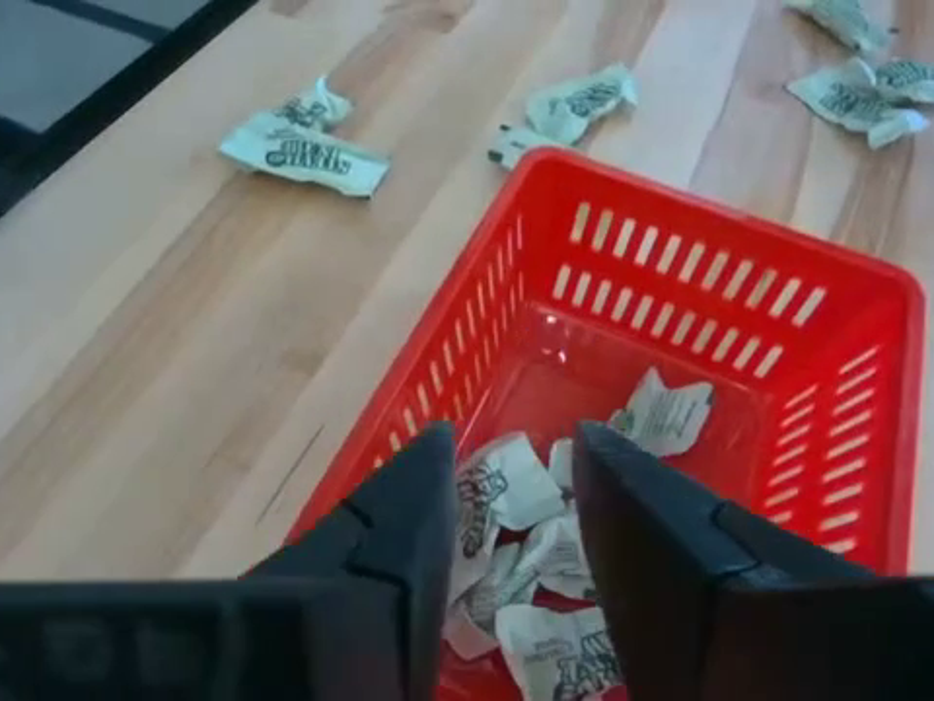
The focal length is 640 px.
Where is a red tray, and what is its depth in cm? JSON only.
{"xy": [619, 279], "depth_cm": 20.2}
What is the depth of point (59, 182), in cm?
24.6
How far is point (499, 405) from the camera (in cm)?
20.1
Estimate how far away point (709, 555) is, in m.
0.061
